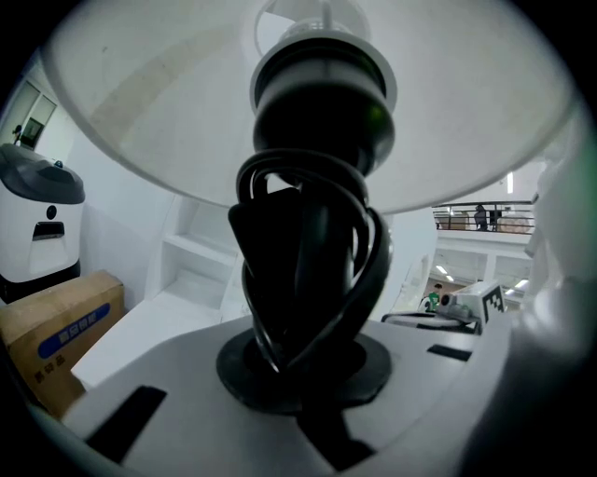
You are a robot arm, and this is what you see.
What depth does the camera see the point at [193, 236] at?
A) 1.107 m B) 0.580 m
B)
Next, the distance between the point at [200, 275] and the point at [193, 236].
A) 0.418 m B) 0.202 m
B)
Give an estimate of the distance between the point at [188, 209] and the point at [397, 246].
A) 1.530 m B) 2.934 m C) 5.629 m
A)
